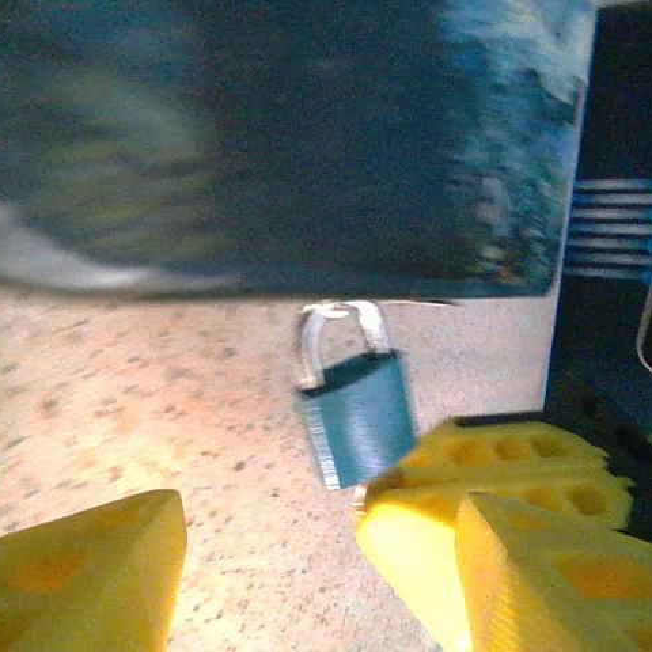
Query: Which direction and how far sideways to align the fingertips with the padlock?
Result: Right 0.7 cm
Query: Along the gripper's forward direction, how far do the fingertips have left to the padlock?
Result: About 2.3 cm
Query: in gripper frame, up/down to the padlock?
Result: Up 0.6 cm
